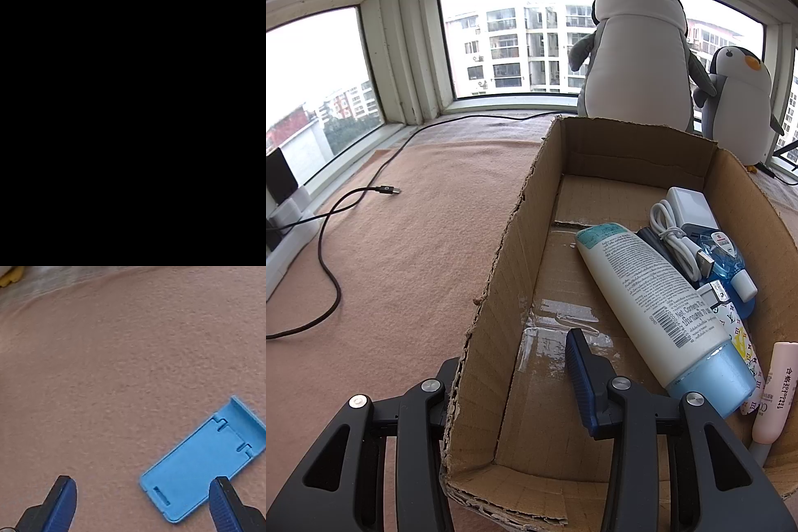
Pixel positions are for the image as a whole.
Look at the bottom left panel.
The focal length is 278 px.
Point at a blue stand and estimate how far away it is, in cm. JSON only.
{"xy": [205, 460], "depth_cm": 15.4}
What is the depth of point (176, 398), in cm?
17.9
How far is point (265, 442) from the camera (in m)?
0.148
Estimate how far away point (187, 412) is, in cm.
17.3
